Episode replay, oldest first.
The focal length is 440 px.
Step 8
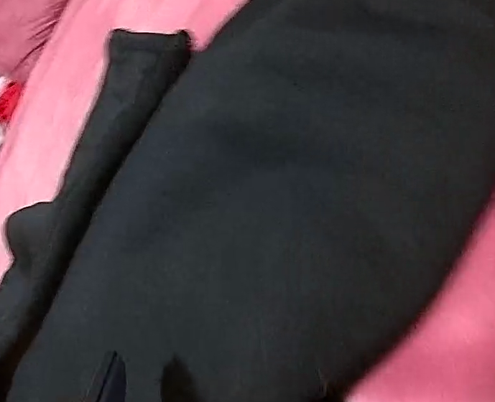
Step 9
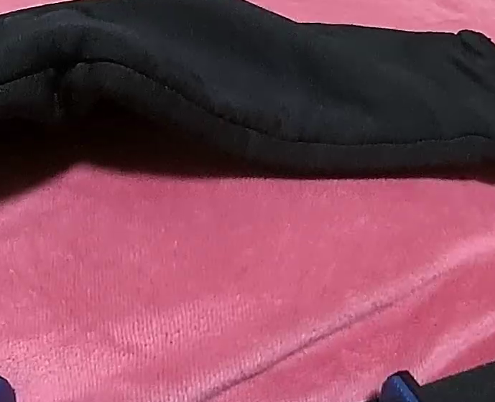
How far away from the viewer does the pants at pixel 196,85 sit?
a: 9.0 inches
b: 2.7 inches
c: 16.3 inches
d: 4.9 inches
d
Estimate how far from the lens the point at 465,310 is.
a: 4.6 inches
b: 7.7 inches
a
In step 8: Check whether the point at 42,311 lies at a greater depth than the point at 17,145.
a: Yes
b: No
b
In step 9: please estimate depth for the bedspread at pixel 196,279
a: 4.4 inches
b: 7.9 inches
a
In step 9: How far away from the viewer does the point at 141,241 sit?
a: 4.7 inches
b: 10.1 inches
a
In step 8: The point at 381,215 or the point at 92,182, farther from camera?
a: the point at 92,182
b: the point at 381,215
a
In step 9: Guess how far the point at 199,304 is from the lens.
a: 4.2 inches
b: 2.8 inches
a
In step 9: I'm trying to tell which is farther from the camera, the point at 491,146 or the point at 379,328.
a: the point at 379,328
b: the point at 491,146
b
